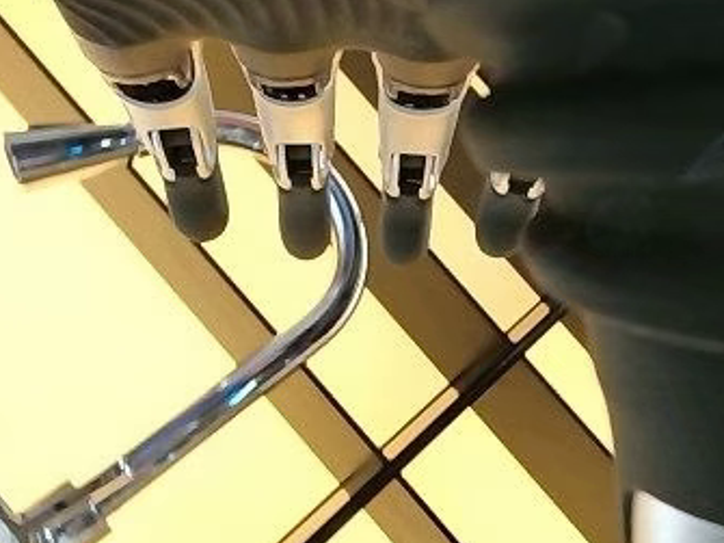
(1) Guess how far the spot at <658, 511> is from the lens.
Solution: about 82 millimeters
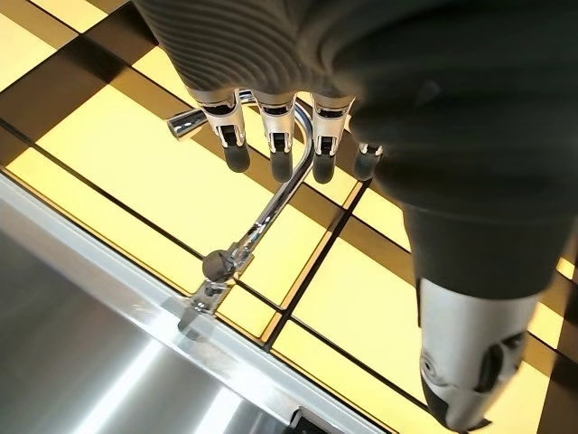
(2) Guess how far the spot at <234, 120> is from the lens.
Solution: about 147 millimeters
